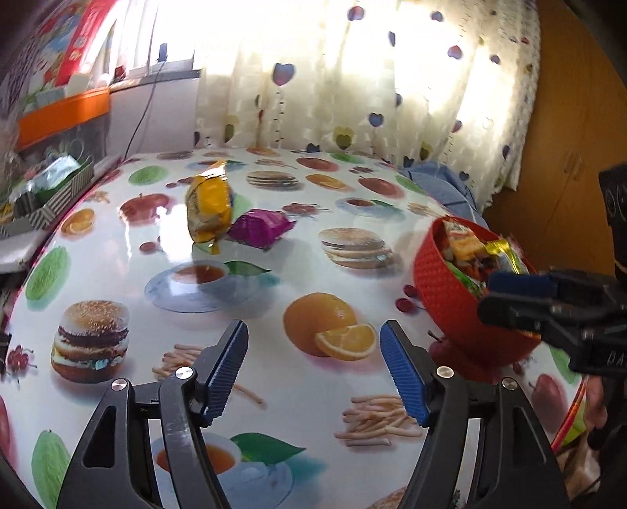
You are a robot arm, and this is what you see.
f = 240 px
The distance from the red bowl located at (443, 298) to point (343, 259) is 118 mm.
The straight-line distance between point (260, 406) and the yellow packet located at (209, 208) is 166 mm.
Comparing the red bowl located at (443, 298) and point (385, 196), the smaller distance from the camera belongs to the red bowl located at (443, 298).
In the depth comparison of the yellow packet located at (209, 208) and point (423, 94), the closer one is the yellow packet located at (209, 208).
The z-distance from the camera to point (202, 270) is 219 mm.
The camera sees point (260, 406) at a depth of 138 mm.
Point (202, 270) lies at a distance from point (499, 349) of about 301 mm.
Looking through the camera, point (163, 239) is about 241 mm away.
